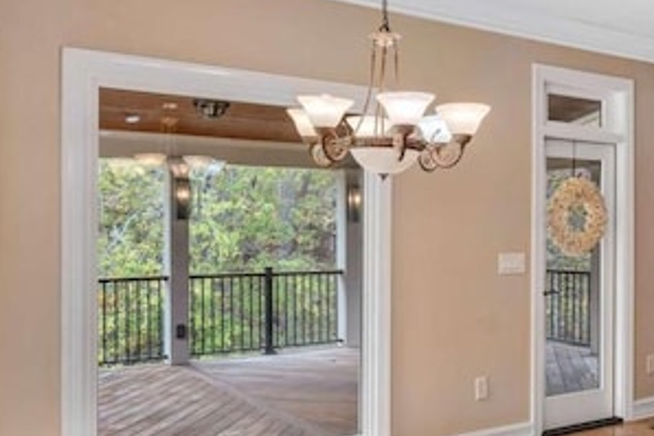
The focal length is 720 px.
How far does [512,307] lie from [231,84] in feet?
7.40

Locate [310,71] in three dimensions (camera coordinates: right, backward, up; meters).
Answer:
(-0.08, -3.88, 0.78)

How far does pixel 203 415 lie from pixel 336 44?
2.49 meters

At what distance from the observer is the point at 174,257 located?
4.49 m

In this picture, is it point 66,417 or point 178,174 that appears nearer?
point 66,417

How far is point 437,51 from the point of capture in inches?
168

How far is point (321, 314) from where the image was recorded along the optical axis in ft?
17.6

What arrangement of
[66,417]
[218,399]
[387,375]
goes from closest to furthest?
[66,417]
[387,375]
[218,399]

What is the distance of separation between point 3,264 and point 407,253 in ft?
6.83

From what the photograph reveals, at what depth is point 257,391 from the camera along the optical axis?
5254mm

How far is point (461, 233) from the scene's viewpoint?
14.2 ft

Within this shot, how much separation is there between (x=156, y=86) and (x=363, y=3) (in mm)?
1285

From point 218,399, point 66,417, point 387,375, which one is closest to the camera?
point 66,417

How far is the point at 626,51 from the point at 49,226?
4044 millimetres

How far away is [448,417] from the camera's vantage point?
14.0 feet

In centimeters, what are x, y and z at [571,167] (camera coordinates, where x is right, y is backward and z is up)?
(170, -491, 35)

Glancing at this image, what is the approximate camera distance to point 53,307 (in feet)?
10.5

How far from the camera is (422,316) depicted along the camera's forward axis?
4.18m

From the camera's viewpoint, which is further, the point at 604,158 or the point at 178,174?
the point at 604,158

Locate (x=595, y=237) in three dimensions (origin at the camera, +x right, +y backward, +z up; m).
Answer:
(1.86, -4.88, -0.14)

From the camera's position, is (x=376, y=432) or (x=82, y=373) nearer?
(x=82, y=373)

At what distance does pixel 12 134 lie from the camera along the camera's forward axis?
3.15m

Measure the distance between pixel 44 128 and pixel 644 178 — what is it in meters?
4.07
